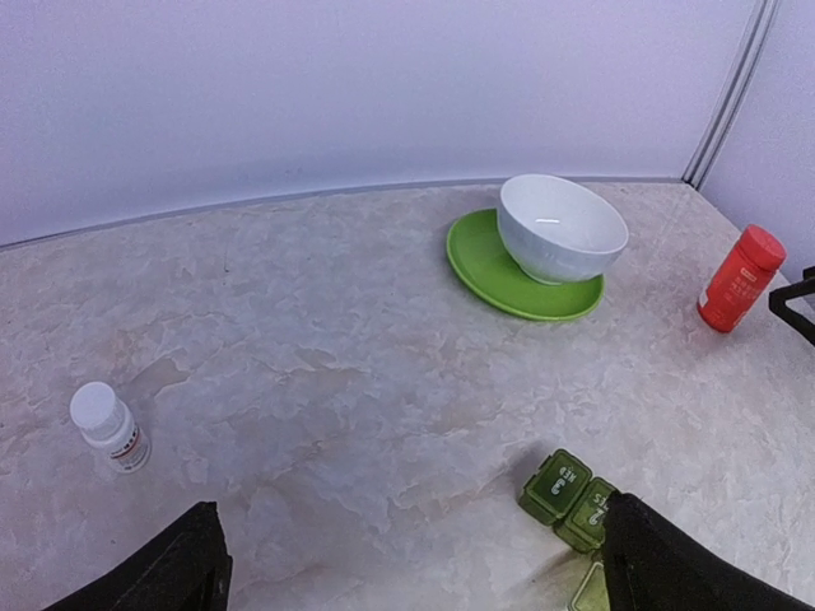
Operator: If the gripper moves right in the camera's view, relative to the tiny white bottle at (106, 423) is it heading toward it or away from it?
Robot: Away from it.
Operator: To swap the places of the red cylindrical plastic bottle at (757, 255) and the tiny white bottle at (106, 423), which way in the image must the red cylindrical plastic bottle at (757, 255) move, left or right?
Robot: Left.
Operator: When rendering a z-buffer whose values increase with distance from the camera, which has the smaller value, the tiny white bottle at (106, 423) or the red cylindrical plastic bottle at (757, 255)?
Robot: The tiny white bottle.
